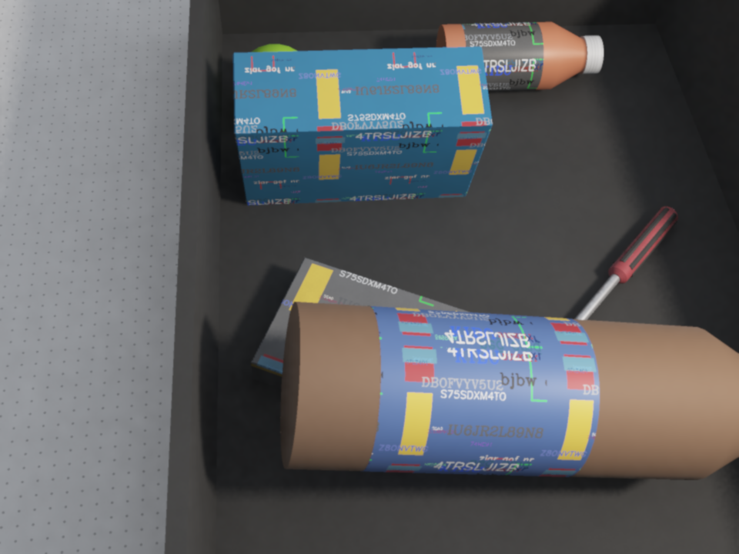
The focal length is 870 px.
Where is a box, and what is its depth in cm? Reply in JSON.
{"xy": [359, 123], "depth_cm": 55.1}
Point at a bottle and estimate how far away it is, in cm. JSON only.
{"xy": [526, 52], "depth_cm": 67.8}
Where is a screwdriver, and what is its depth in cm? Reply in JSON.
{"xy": [633, 256], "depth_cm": 61.1}
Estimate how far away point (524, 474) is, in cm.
46.9
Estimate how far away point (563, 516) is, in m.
0.52
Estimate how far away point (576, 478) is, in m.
0.53
